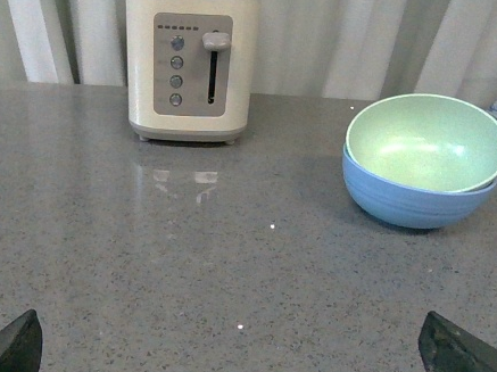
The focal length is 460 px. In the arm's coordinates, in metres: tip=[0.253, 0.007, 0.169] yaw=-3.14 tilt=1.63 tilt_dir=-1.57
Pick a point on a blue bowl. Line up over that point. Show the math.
Blue bowl: at (400, 205)
Spot straight below the gripper: below the image
Error right in the image ≈ 0.178 m
Error up in the image ≈ 0.273 m
Image right, in the arm's axes = (cos(yaw), sin(yaw)) = (cos(-3.14), sin(-3.14)) = (-1.000, -0.002)
Image up, in the arm's axes = (-sin(yaw), cos(yaw)) = (0.002, -1.000)
Move = error right * image right + error up * image up = 0.178 * (-1.000, -0.002) + 0.273 * (0.002, -1.000) = (-0.177, -0.273) m
New position = tip + move = (0.253, 0.007) + (-0.177, -0.273) = (0.076, -0.266) m
Length of the move = sqrt((-0.177)^2 + (-0.273)^2) = 0.325 m
Lined up already (within 0.02 m)? 0.325 >= 0.02, so no
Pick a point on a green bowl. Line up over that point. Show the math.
Green bowl: at (432, 142)
Spot straight below the gripper: below the image
Error right in the image ≈ 0.248 m
Error up in the image ≈ 0.371 m
Image right, in the arm's axes = (cos(yaw), sin(yaw)) = (cos(-3.14), sin(-3.14)) = (-1.000, -0.002)
Image up, in the arm's axes = (-sin(yaw), cos(yaw)) = (0.002, -1.000)
Move = error right * image right + error up * image up = 0.248 * (-1.000, -0.002) + 0.371 * (0.002, -1.000) = (-0.247, -0.371) m
New position = tip + move = (0.253, 0.007) + (-0.247, -0.371) = (0.006, -0.364) m
Length of the move = sqrt((-0.247)^2 + (-0.371)^2) = 0.446 m
Lined up already (within 0.02 m)? 0.446 >= 0.02, so no
